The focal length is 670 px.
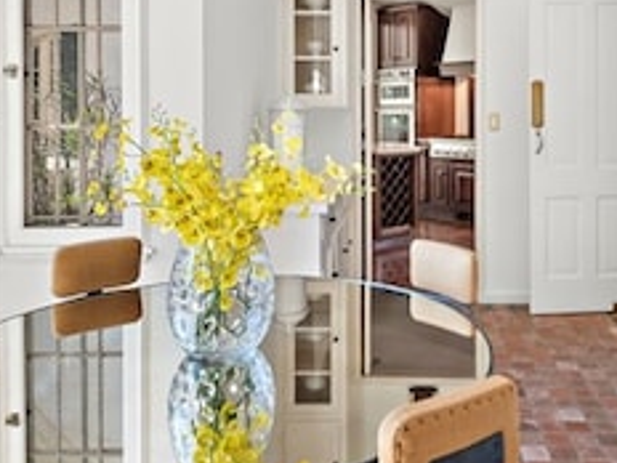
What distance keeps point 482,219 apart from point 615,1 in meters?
1.71

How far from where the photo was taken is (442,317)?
192 centimetres

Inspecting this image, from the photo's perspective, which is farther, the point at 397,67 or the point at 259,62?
the point at 397,67

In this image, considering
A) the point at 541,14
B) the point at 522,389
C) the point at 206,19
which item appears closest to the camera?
the point at 206,19

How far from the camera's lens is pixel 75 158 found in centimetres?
291

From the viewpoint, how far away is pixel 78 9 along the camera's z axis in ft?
9.11

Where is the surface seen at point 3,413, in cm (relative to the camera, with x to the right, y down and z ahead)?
(-60, 34, 157)

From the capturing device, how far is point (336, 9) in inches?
163

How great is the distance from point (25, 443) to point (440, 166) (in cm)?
658

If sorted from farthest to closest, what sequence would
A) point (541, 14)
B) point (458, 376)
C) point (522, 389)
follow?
1. point (541, 14)
2. point (522, 389)
3. point (458, 376)

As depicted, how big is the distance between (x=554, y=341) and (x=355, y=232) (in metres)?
1.54

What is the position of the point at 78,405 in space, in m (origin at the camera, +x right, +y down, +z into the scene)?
(-0.46, 0.34, 1.60)

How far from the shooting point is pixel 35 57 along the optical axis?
112 inches

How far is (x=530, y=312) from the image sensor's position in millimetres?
4377

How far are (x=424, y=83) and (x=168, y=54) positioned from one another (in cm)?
540

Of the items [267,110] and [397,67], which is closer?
[267,110]

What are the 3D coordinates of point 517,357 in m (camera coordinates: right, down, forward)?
(1.13, 0.65, 3.63)

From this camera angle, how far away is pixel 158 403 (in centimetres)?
156

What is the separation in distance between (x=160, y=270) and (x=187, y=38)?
0.93m

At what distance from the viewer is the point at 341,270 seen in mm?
4673

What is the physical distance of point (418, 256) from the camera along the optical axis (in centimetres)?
235

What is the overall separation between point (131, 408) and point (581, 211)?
3.44 meters

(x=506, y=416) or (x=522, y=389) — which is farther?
(x=522, y=389)
